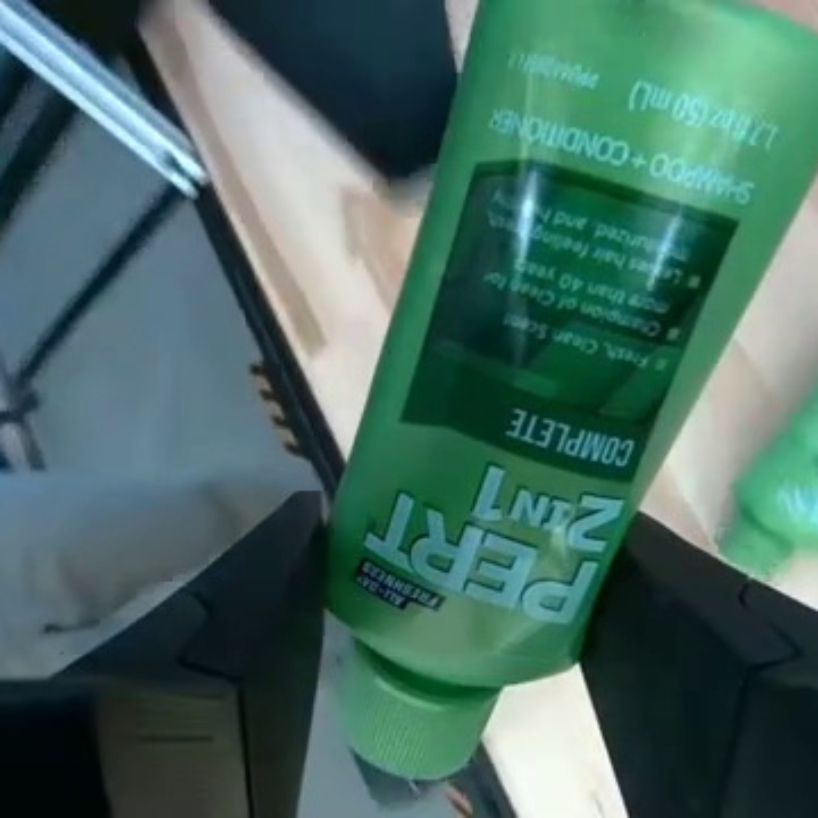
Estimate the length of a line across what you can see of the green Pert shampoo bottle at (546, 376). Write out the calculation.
True size ≈ 3.2 cm
Opposite edges: (399, 303), (673, 439)
Size in the image = √((673 − 399)² + (439 − 303)²) = 306 px
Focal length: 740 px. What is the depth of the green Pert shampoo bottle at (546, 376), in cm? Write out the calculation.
Distance = focal length × true size ÷ size in the image = 740 × 3.2 ÷ 306 = 7.7 cm
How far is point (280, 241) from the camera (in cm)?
39.4
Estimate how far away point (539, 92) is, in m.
0.067
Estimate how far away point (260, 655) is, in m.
0.066
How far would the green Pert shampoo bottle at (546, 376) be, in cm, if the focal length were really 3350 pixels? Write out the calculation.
Distance = focal length × true size ÷ size in the image = 3350 × 3.2 ÷ 306 = 35.0 cm
